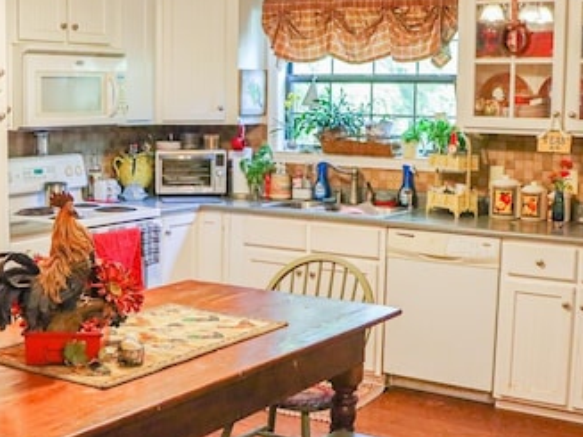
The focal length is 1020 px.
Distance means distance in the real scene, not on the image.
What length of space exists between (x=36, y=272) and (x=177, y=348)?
454mm

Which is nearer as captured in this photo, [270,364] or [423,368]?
[270,364]

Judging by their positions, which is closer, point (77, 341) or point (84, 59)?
point (77, 341)

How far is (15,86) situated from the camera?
15.7ft

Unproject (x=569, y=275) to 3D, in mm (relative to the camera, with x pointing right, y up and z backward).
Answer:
(1180, -243, -4502)

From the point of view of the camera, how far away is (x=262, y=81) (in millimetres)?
5904

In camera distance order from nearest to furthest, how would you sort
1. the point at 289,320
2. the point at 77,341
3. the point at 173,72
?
1. the point at 77,341
2. the point at 289,320
3. the point at 173,72

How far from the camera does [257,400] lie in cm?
275

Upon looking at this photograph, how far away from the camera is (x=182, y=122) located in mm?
5778

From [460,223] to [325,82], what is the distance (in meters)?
1.43

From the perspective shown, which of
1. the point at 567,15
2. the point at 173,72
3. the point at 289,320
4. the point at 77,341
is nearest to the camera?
the point at 77,341

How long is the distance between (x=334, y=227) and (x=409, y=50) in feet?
3.48

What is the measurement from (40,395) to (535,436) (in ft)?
8.86

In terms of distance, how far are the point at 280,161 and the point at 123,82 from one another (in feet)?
3.34

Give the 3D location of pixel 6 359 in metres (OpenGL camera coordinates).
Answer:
(-0.73, -0.36, -2.58)

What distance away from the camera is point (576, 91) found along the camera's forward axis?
15.7 feet

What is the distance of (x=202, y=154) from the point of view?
227 inches

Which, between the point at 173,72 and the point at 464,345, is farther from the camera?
the point at 173,72

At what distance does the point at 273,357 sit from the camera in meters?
2.71

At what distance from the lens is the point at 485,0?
495 centimetres

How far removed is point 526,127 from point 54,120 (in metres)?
2.27

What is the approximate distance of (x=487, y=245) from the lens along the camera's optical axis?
468 centimetres

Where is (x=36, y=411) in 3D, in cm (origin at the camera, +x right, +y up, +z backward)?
(-56, -42, -221)
